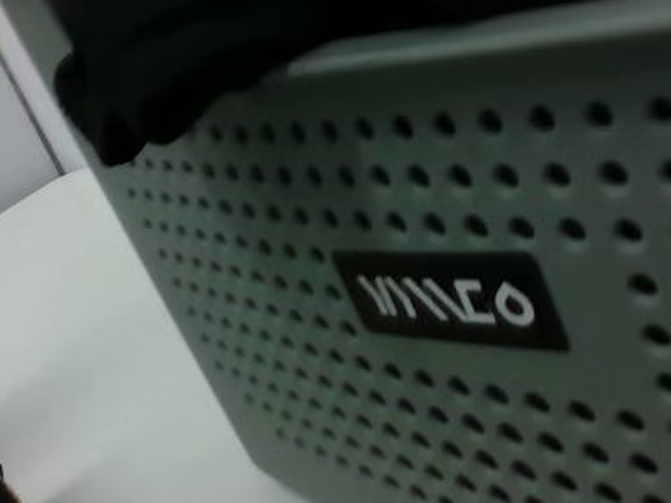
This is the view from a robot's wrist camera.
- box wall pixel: [576, 454]
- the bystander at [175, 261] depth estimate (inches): No bystander visible.
